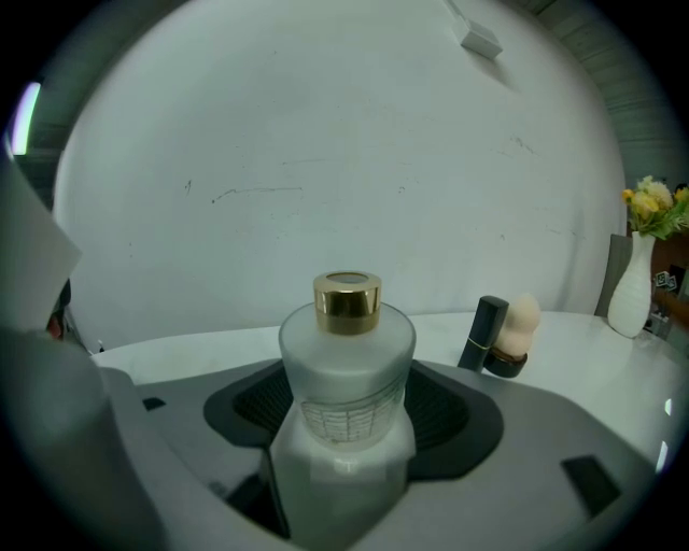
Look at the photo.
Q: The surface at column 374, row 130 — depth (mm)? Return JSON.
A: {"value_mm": 166}
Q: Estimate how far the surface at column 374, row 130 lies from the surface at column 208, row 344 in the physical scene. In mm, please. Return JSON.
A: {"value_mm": 350}
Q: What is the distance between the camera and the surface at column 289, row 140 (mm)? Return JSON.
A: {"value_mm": 169}
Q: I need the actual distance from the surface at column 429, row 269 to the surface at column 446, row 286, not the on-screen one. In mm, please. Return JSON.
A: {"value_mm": 42}
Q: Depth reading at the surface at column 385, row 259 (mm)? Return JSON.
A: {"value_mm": 210}
